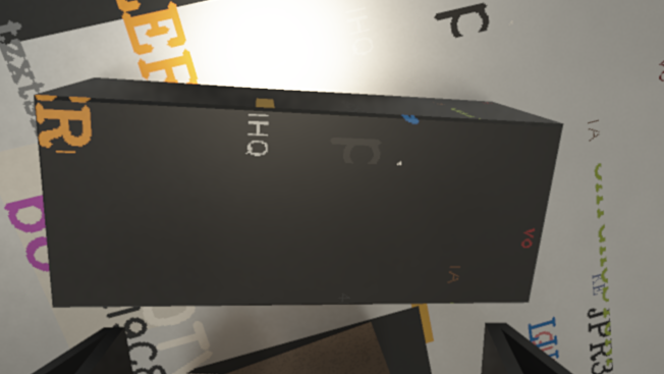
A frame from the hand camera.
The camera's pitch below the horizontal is 72°.
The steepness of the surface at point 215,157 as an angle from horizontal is 0°.
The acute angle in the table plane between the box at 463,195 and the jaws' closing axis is 6°.
